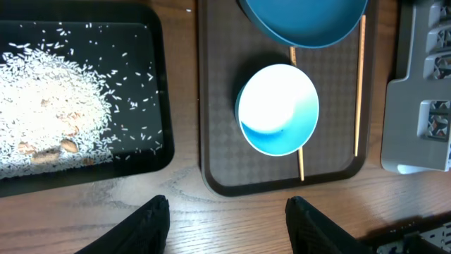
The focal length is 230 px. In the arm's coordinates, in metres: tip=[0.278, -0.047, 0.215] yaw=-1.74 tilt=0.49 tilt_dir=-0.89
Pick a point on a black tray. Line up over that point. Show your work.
Black tray: pixel (36, 14)
Where the gripper would land: (174, 141)
Gap right in the image ≈ -0.137 m
Gap up in the image ≈ 0.137 m
Image right, in the arm's axes = (cos(yaw), sin(yaw)) = (cos(-1.74), sin(-1.74)) = (-0.168, -0.986)
Image up, in the arm's axes = (-sin(yaw), cos(yaw)) = (0.986, -0.168)
Move = gap right × image right + gap up × image up = -0.137 × (-0.168, -0.986) + 0.137 × (0.986, -0.168) = (0.158, 0.112) m
Goal = tip + move = (0.278, -0.047) + (0.158, 0.112) = (0.436, 0.065) m
Distance to move = √(0.158² + 0.112²) = 0.194 m
Lined up already (within 0.02 m)? 0.194 ≥ 0.02, so no
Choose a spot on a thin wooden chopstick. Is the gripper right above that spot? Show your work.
Thin wooden chopstick: pixel (293, 53)
Where the gripper would land: (174, 141)
Gap right in the image ≈ 0.183 m
Gap up in the image ≈ 0.124 m
Image right, in the arm's axes = (cos(yaw), sin(yaw)) = (cos(-1.74), sin(-1.74)) = (-0.168, -0.986)
Image up, in the arm's axes = (-sin(yaw), cos(yaw)) = (0.986, -0.168)
Move = gap right × image right + gap up × image up = 0.183 × (-0.168, -0.986) + 0.124 × (0.986, -0.168) = (0.092, -0.201) m
Goal = tip + move = (0.278, -0.047) + (0.092, -0.201) = (0.370, -0.248) m
Distance to move = √(0.092² + (-0.201)²) = 0.221 m
Lined up (within 0.02 m)? 0.221 ≥ 0.02, so no
